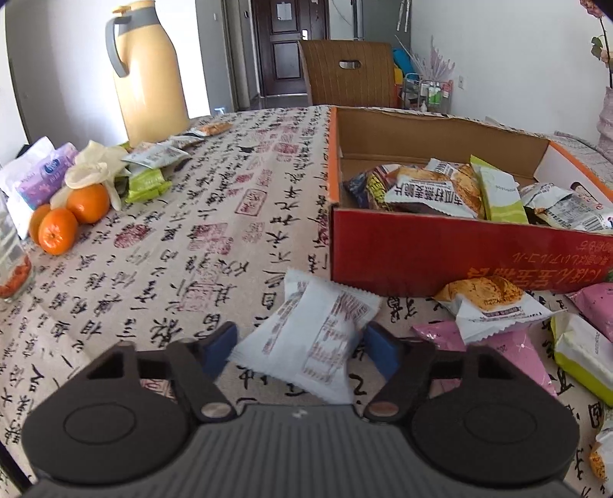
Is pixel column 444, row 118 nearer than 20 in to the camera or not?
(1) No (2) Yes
(2)
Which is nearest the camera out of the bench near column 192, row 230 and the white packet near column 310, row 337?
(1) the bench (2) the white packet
(2)
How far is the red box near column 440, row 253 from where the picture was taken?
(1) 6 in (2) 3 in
(1)
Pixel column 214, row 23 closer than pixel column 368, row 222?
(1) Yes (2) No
(2)
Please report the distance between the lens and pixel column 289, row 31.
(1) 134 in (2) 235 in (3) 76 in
(1)
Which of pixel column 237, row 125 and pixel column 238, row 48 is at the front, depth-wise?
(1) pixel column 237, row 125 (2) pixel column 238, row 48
(1)
